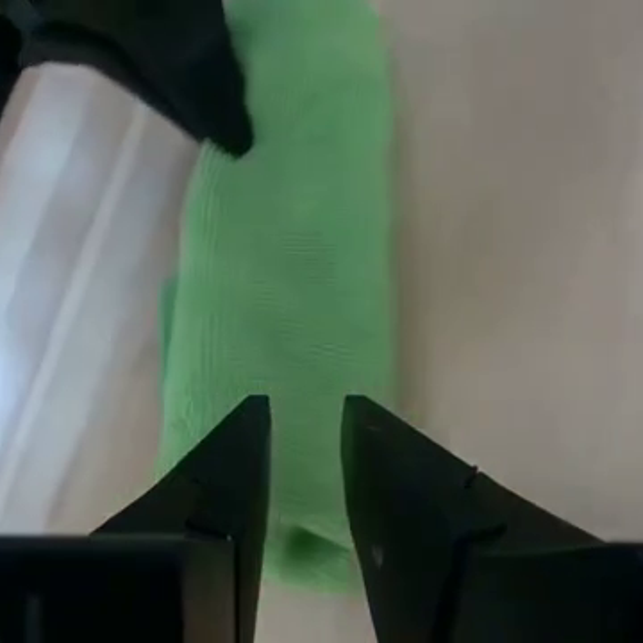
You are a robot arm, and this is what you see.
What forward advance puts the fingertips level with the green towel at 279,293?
8.1 centimetres
